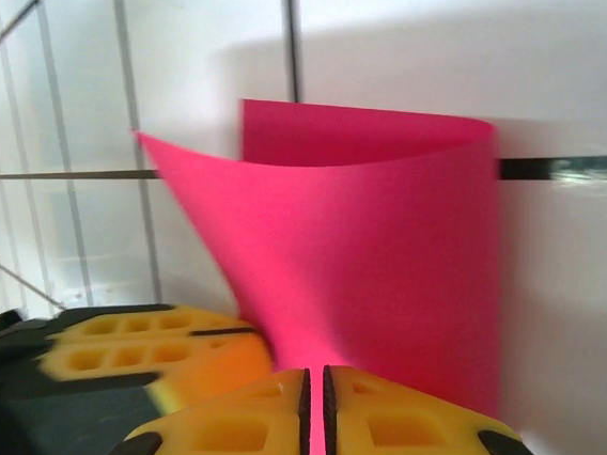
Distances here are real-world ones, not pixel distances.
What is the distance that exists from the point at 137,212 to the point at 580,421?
0.598ft

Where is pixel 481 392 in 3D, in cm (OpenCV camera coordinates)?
(3.7, 3.5, 8.7)

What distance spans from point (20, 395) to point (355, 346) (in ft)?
0.277

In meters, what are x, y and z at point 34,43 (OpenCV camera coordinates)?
(-0.165, -0.113, 0.259)

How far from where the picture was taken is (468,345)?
0.280 ft

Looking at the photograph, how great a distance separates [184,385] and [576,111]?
0.354 ft

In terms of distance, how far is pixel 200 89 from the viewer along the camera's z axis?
5.70 inches

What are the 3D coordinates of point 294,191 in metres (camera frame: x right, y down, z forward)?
(-0.002, -0.008, 0.100)

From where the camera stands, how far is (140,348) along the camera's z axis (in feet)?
0.417

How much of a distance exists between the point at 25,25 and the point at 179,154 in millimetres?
219

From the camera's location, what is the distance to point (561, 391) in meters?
0.079

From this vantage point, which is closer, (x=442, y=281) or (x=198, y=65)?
(x=442, y=281)

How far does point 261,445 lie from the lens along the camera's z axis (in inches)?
2.62

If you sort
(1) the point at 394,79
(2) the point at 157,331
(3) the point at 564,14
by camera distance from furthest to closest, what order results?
(2) the point at 157,331 > (1) the point at 394,79 > (3) the point at 564,14

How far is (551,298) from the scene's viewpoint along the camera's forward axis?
7.8 centimetres

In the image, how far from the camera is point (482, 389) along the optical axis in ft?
0.286

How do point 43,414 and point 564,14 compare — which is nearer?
point 564,14

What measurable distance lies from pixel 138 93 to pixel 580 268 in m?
0.169

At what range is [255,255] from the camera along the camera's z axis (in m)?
0.119

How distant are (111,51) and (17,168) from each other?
0.713ft

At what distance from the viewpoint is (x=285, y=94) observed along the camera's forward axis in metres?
0.117

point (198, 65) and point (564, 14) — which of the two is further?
point (198, 65)

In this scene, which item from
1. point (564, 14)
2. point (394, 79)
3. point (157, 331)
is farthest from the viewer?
point (157, 331)
